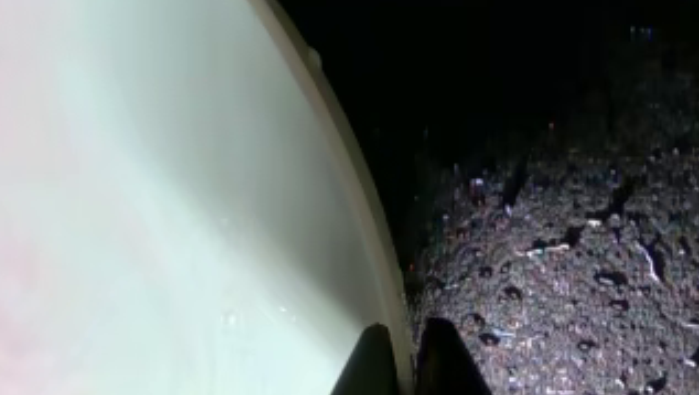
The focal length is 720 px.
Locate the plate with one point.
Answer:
(25, 168)

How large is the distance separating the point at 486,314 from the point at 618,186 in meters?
0.032

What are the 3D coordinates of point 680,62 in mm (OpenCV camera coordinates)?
(51, -20, 105)

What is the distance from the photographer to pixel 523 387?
5.10 inches

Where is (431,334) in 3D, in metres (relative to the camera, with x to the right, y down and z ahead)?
(0.010, 0.016, 0.089)

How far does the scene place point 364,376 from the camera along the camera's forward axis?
80mm

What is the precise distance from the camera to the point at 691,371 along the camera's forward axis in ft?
0.393

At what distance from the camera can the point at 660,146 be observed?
11.0cm

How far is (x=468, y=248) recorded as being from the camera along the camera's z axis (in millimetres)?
123

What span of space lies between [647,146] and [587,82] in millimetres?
14

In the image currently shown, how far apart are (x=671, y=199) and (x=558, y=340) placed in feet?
0.103

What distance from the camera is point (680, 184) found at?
0.362 feet

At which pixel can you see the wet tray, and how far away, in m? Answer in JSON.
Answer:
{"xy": [684, 301], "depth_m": 0.116}

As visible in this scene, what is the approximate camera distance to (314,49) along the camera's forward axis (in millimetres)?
119

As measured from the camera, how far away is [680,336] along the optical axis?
118mm
